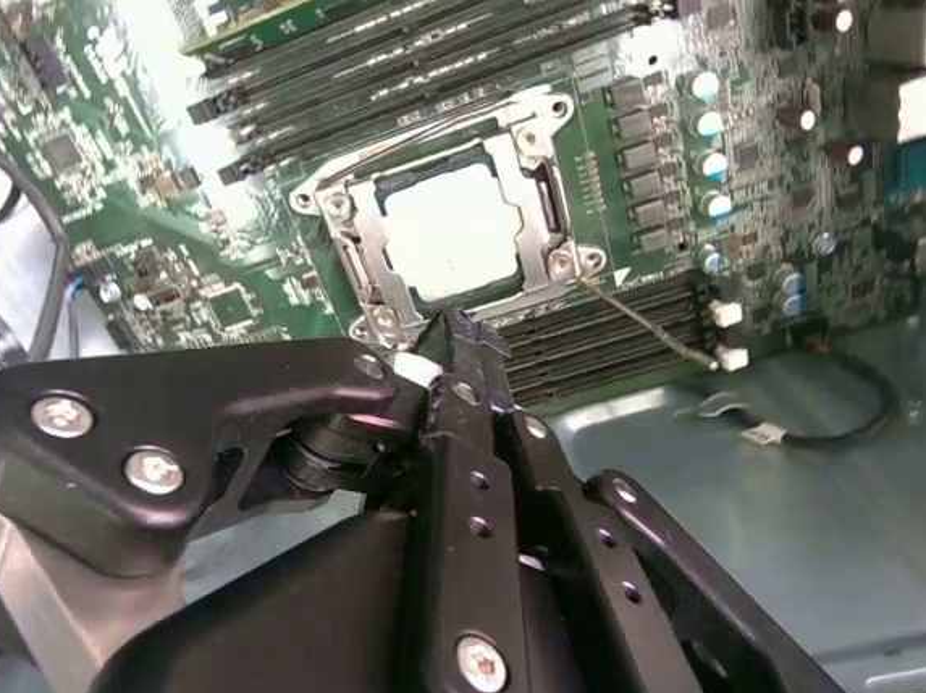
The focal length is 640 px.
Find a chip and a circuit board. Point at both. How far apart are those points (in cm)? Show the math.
Chip: pixel (60, 152), depth ≈ 22.4 cm
Circuit board: pixel (180, 128), depth ≈ 21.9 cm
Difference in the image plane ≈ 4.5 cm
Depth difference = 22.4 - 21.9 = 0.5 cm
Total distance = √(difference in the image plane² + depth difference²) = √(4.5² + 0.5²) = 4.5 cm
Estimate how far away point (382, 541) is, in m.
0.081
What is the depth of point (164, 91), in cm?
21.4
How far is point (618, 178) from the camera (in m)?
0.224
